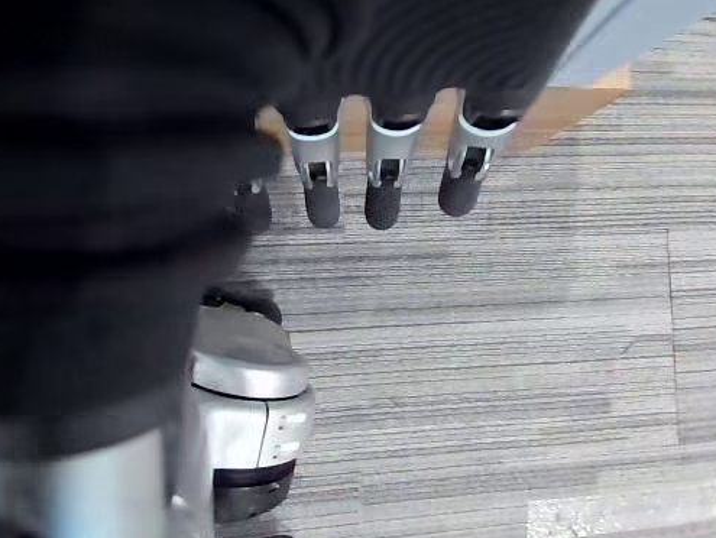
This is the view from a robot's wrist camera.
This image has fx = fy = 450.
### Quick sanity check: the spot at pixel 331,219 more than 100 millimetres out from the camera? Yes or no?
yes

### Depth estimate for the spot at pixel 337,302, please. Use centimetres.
~58.7 centimetres

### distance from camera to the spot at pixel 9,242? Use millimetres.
~72 millimetres

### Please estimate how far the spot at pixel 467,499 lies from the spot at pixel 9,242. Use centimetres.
~65.9 centimetres

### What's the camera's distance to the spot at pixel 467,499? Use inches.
~24.3 inches

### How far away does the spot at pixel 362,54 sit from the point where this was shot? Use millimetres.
~87 millimetres

